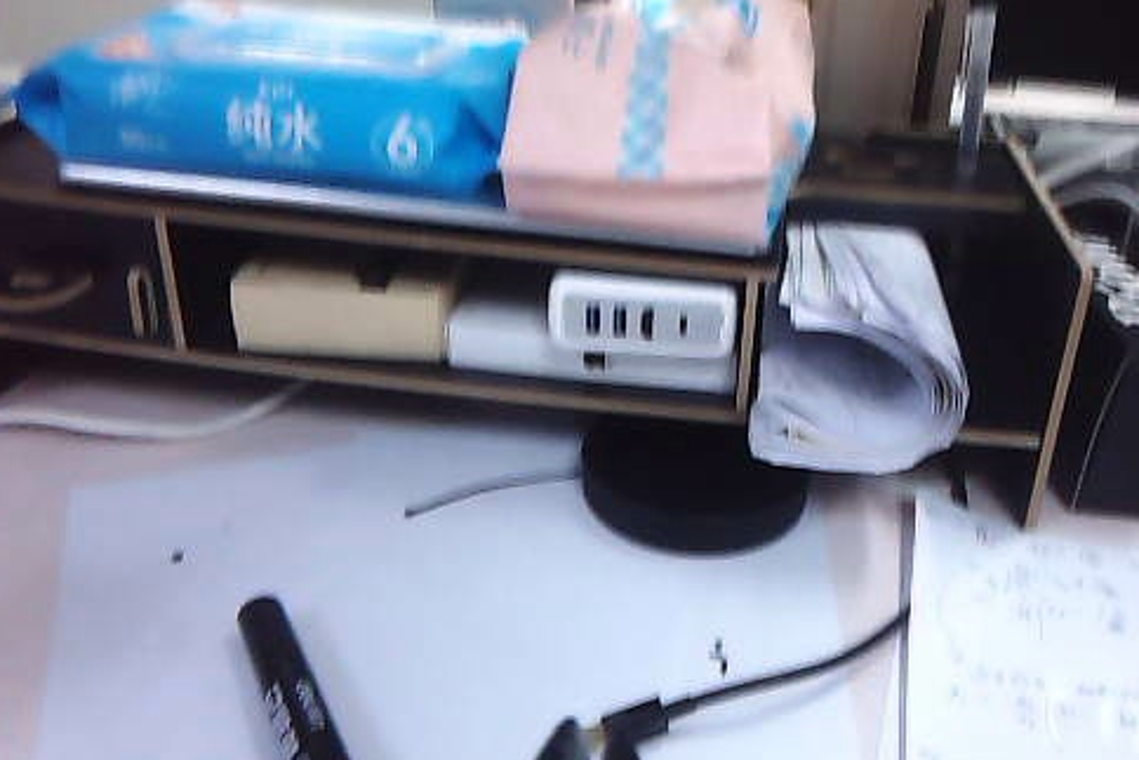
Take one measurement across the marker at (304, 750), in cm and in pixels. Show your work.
Actual size ≈ 1.5 cm
Edges: (285, 759), (337, 737)
Apparent size = √((337 - 285)² + (759 - 737)²) = 56 px
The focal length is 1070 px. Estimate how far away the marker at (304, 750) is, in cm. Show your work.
Depth = focal length × actual size / apparent size = 1070 × 1.5 / 56 = 28.7 cm
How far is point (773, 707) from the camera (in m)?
0.36
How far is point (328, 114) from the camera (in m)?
0.42
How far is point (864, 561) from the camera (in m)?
0.43
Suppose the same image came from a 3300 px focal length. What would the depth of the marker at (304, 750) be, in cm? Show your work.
Depth = focal length × actual size / apparent size = 3300 × 1.5 / 56 = 88.4 cm
